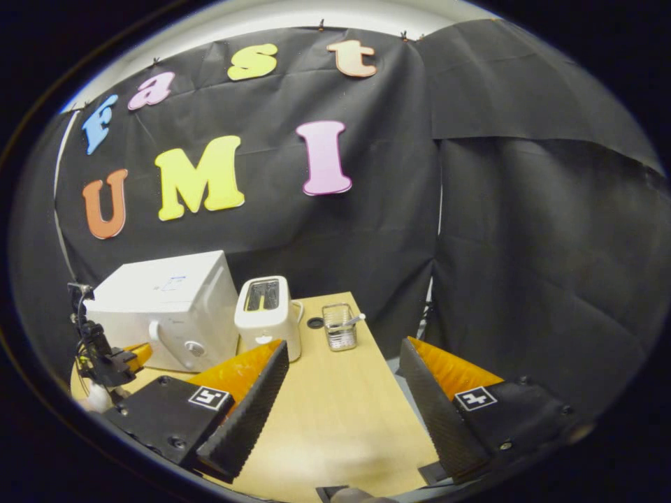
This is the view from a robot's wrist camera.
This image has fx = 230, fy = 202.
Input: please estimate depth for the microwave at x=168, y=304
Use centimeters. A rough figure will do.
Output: 34 centimeters
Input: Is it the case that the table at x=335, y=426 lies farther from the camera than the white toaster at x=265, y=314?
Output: No
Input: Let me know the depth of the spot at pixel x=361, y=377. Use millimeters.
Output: 425 millimeters
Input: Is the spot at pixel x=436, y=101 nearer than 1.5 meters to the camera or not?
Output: Yes
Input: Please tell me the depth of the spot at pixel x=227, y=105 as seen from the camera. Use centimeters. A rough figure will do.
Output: 61 centimeters
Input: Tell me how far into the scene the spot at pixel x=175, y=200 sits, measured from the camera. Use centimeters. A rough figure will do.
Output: 67 centimeters
